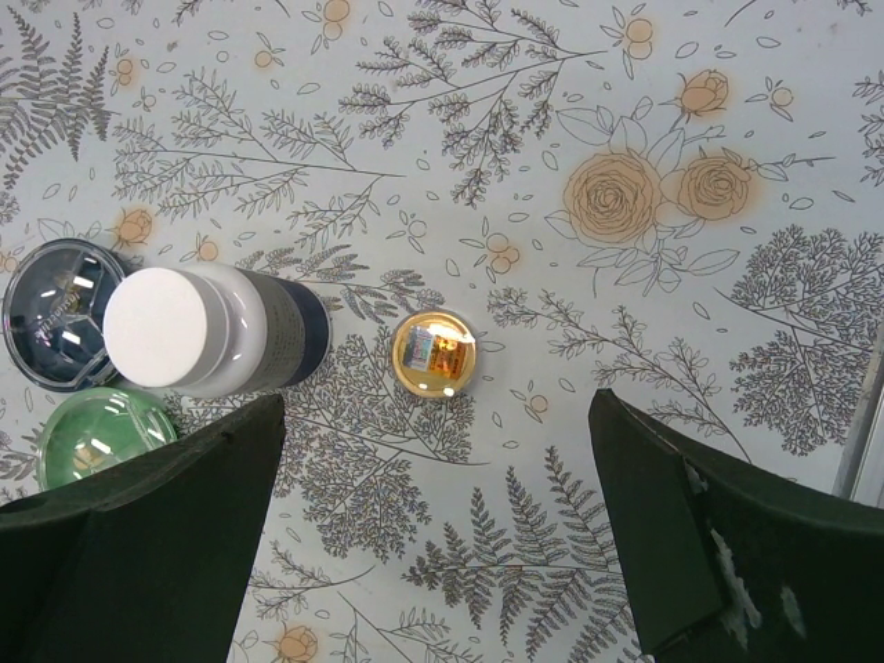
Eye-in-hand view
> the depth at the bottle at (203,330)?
approximately 168 mm
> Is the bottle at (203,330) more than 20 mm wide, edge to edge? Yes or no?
yes
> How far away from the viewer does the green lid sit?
approximately 262 mm
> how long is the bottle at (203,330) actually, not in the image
approximately 90 mm
